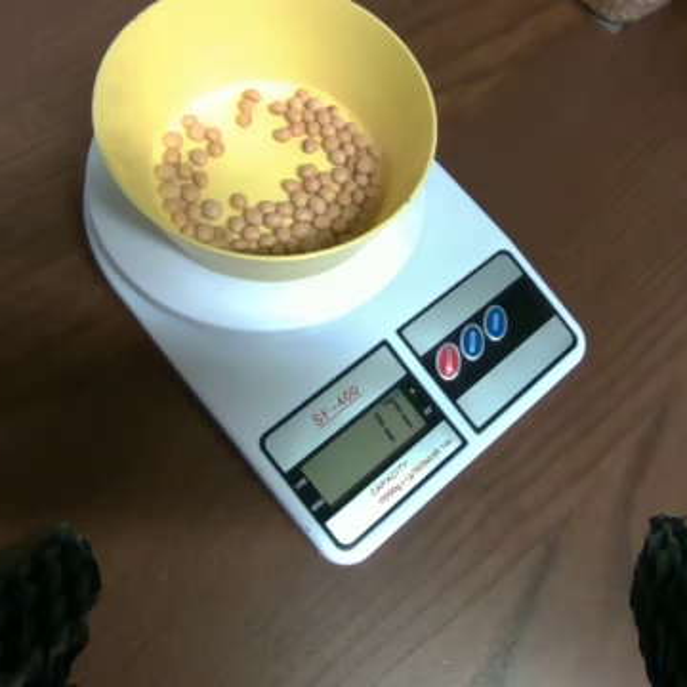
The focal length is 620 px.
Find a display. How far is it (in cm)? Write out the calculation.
Location: (380, 432)
Endpoints: (315, 486), (413, 406)
Size in pixels = √((413 − 315)² + (486 − 406)²) = 127 px
Actual size ≈ 5.1 cm
Distance from the camera = focal length × actual size / size in pixels = 620 × 5.1 / 127 = 24.9 cm
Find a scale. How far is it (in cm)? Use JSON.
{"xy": [363, 369], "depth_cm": 25.5}
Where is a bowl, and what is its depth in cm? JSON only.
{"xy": [199, 50], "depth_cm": 24.2}
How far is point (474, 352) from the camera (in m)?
0.269
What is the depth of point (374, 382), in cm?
25.5
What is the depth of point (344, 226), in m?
0.250
